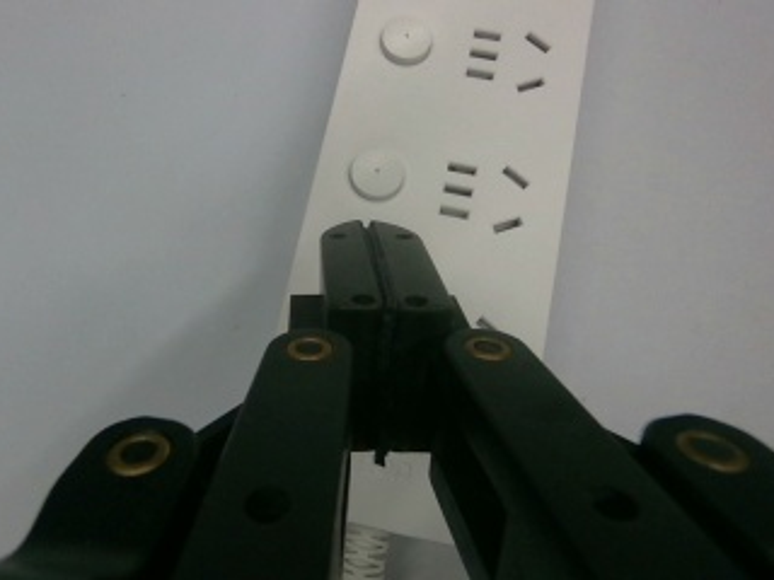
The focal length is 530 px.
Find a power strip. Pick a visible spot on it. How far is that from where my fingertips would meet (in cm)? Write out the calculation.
Where the fingertips would meet: pixel (352, 267), depth ~ 10.8 cm
Power strip: pixel (443, 163), depth ~ 14.3 cm
Ahead = object depth - fingertip depth = 14.3 - 10.8 = 3.5 cm
Right of the fingertips ~ 2.7 cm
Down from the fingertips ~ -3.0 cm
Straight-line distance = sqrt(ahead**2 + right**2 + down**2) = sqrt(3.5**2 + 2.7**2 + (-3.0)**2) = 5.3 cm
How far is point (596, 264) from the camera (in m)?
0.166
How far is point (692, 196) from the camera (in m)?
0.169
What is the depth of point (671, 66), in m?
0.180
